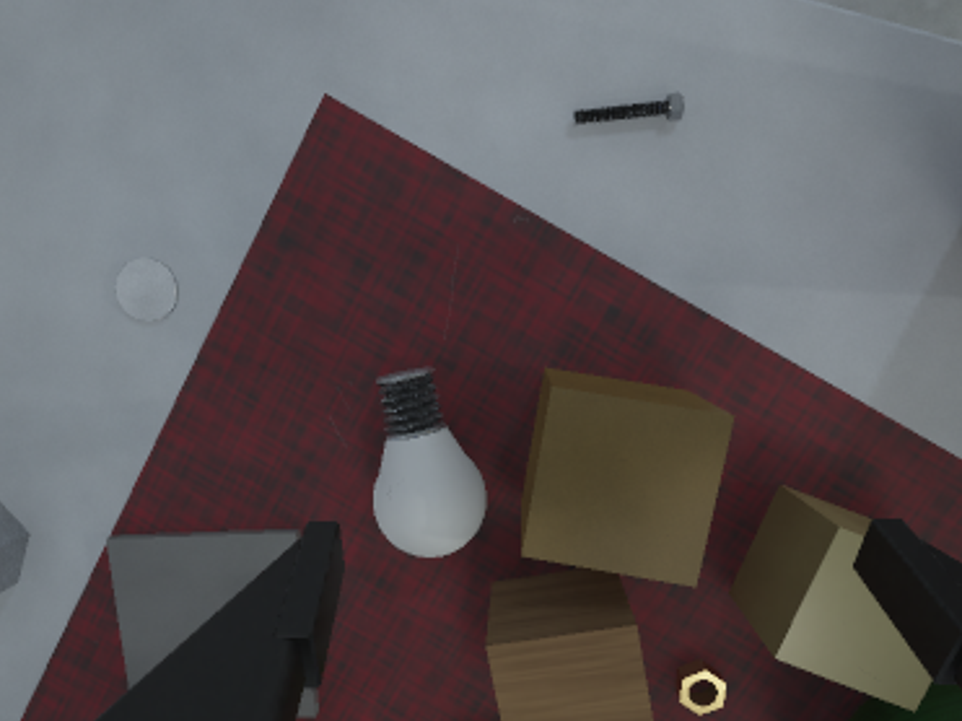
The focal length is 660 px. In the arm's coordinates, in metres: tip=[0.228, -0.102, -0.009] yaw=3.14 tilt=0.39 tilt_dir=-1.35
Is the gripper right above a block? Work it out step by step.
Block: at (623, 475)
Going straight down, the gripper lands at: (585, 495)
Offset right in the image ≈ 0.009 m
Offset up in the image ≈ 0.005 m
Image right, in the arm's axes = (cos(yaw), sin(yaw)) = (cos(3.14), sin(3.14)) = (-1.000, 0.002)
Image up, in the arm's axes = (-sin(yaw), cos(yaw)) = (-0.002, -1.000)
Move = offset right × image right + offset up × image up = 0.009 × (-1.000, 0.002) + 0.005 × (-0.002, -1.000) = (-0.009, -0.005) m
Target = tip + move = (0.228, -0.102) + (-0.009, -0.005) = (0.219, -0.107) m
Length of the move = √((-0.009)² + (-0.005)²) = 0.010 m
Lined up (within 0.02 m)? 0.010 < 0.02, so yes
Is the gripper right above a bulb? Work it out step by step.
Bulb: at (423, 473)
Going straight down, the gripper lands at: (585, 495)
Offset right in the image ≈ -0.040 m
Offset up in the image ≈ 0.001 m
Image right, in the arm's axes = (cos(yaw), sin(yaw)) = (cos(3.14), sin(3.14)) = (-1.000, 0.002)
Image up, in the arm's axes = (-sin(yaw), cos(yaw)) = (-0.002, -1.000)
Move = offset right × image right + offset up × image up = -0.040 × (-1.000, 0.002) + 0.001 × (-0.002, -1.000) = (0.040, -0.001) m
Target = tip + move = (0.228, -0.102) + (0.040, -0.001) = (0.268, -0.103) m
Length of the move = √(0.040² + (-0.001)²) = 0.040 m
Lined up (within 0.02 m)? 0.040 ≥ 0.02, so no
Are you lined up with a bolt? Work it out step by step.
Bolt: at (633, 110)
Going straight down, the gripper lands at: (585, 495)
Offset right in the image ≈ 0.015 m
Offset up in the image ≈ 0.097 m
Image right, in the arm's axes = (cos(yaw), sin(yaw)) = (cos(3.14), sin(3.14)) = (-1.000, 0.002)
Image up, in the arm's axes = (-sin(yaw), cos(yaw)) = (-0.002, -1.000)
Move = offset right × image right + offset up × image up = 0.015 × (-1.000, 0.002) + 0.097 × (-0.002, -1.000) = (-0.015, -0.097) m
Target = tip + move = (0.228, -0.102) + (-0.015, -0.097) = (0.213, -0.199) m
Length of the move = √((-0.015)² + (-0.097)²) = 0.098 m
Lined up (within 0.02 m)? 0.098 ≥ 0.02, so no
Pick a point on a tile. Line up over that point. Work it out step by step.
Tile: at (185, 587)
Going straight down, the gripper lands at: (585, 495)
Offset right in the image ≈ -0.122 m
Offset up in the image ≈ -0.045 m
Image right, in the arm's axes = (cos(yaw), sin(yaw)) = (cos(3.14), sin(3.14)) = (-1.000, 0.002)
Image up, in the arm's axes = (-sin(yaw), cos(yaw)) = (-0.002, -1.000)
Move = offset right × image right + offset up × image up = -0.122 × (-1.000, 0.002) + (-0.045) × (-0.002, -1.000) = (0.122, 0.045) m
Target = tip + move = (0.228, -0.102) + (0.122, 0.045) = (0.350, -0.057) m
Length of the move = √(0.122² + 0.045²) = 0.130 m
Lined up before the move (within 0.02 m)? 0.130 ≥ 0.02, so no
